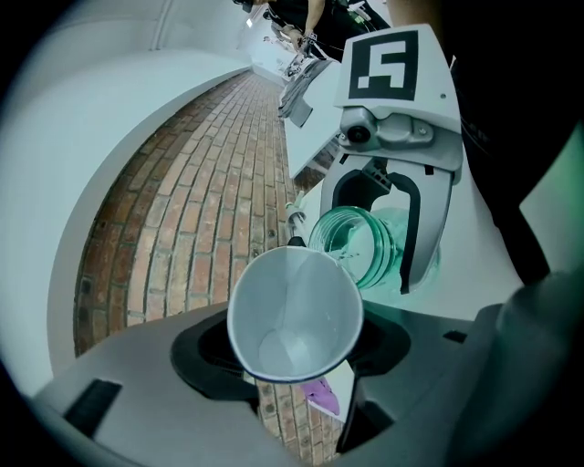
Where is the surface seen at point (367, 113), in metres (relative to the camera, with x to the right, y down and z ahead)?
(0.056, -0.085, 0.073)

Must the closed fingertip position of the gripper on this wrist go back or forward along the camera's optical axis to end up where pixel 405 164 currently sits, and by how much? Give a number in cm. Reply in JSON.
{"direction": "back", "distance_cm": 3.5}

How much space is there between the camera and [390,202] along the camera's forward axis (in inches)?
10.23

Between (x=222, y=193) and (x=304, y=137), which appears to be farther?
(x=304, y=137)

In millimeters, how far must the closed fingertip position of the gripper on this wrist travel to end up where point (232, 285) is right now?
329

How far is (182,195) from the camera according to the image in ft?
1.263

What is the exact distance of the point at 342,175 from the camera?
0.390 ft

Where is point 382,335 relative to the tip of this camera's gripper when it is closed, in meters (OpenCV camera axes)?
(0.042, 0.003, -0.054)

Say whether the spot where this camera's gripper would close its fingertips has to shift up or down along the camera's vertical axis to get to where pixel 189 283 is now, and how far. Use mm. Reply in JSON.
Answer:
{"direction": "down", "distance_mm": 84}

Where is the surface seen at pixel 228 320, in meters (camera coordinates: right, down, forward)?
(-0.036, 0.052, 0.069)

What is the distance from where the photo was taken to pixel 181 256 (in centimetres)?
32.2

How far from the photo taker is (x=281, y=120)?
1.110 metres

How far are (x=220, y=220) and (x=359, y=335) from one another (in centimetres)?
46.8

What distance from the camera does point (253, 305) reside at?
9.0 cm

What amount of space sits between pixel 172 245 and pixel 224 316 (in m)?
0.380

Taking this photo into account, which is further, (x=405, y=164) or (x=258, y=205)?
(x=258, y=205)

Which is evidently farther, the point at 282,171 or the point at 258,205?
the point at 282,171

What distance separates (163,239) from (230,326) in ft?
1.323

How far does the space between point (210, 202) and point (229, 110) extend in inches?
33.17

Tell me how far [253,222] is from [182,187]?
0.925 feet

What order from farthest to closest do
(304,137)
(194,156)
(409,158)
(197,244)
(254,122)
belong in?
(254,122)
(304,137)
(194,156)
(197,244)
(409,158)

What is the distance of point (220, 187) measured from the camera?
480 mm

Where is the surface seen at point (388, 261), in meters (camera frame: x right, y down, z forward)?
(0.067, 0.020, 0.081)

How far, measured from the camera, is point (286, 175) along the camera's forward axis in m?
0.740

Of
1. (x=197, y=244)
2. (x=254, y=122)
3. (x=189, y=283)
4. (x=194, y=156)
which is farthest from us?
(x=254, y=122)

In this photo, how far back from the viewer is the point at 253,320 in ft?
0.283
